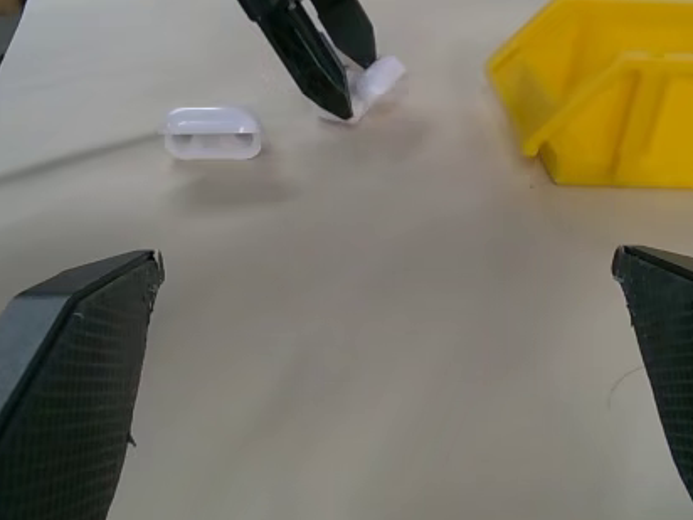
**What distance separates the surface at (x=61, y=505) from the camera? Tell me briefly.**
6.8 cm, roughly.

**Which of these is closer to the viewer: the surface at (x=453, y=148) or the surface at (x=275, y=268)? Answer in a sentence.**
That's the surface at (x=275, y=268).

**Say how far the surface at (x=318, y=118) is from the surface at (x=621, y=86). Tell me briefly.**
Close to 18.6 cm.

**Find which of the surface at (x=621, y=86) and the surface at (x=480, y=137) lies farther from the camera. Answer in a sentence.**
That's the surface at (x=480, y=137).

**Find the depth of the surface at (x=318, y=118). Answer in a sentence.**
The surface at (x=318, y=118) sits about 42.8 cm away.

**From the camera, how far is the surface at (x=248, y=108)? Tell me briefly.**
Roughly 43.7 cm.

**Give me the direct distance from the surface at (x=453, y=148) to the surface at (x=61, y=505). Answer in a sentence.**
I get 36.1 cm.

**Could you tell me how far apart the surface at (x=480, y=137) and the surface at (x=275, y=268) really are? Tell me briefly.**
Roughly 18.4 cm in a straight line.

